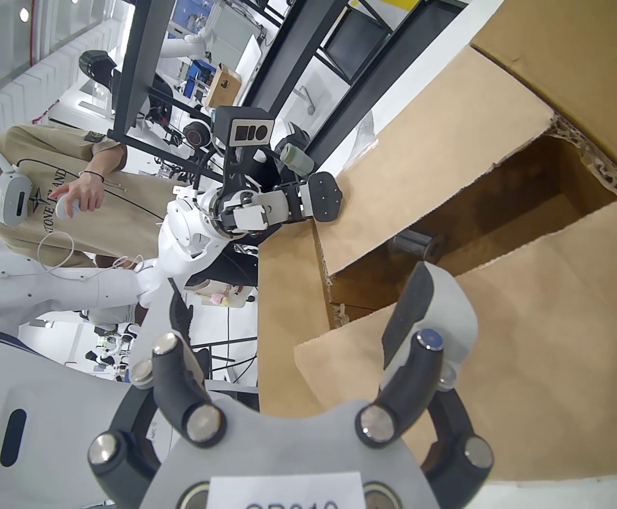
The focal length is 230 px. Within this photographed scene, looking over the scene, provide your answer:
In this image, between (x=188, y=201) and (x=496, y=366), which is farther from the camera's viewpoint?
(x=188, y=201)

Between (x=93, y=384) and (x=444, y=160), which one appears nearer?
(x=444, y=160)

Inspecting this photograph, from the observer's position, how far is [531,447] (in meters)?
0.115

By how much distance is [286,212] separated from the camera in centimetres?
29.3

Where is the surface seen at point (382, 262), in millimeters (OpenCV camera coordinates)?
(111, 14, 342)

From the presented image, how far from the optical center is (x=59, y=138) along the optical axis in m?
0.630

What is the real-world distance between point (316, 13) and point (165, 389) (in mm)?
706

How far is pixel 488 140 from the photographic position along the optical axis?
16.3 centimetres

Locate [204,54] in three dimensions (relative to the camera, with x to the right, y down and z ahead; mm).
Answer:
(-541, -1059, 1148)

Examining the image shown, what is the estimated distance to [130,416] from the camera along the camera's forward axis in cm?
6.6

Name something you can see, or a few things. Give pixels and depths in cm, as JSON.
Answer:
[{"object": "small metal cylinder", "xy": [416, 246], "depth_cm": 30.4}]

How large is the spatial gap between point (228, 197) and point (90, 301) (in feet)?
1.345

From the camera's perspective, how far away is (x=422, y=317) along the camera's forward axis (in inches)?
3.05

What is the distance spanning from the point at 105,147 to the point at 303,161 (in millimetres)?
630

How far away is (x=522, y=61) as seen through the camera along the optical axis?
0.478 feet

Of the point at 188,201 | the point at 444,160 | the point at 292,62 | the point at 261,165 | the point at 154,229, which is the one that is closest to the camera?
the point at 444,160

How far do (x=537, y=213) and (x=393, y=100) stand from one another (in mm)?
372

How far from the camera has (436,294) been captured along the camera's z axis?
0.079 metres
